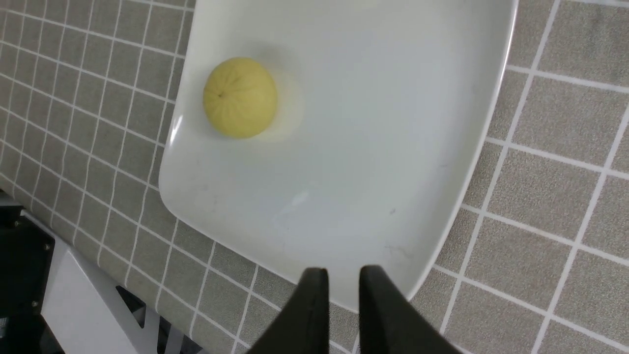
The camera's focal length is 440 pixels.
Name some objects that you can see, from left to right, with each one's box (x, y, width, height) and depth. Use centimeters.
white plastic tray: [159, 0, 358, 311]; 29.0 cm
yellow round object: [203, 58, 75, 80]; 29.8 cm

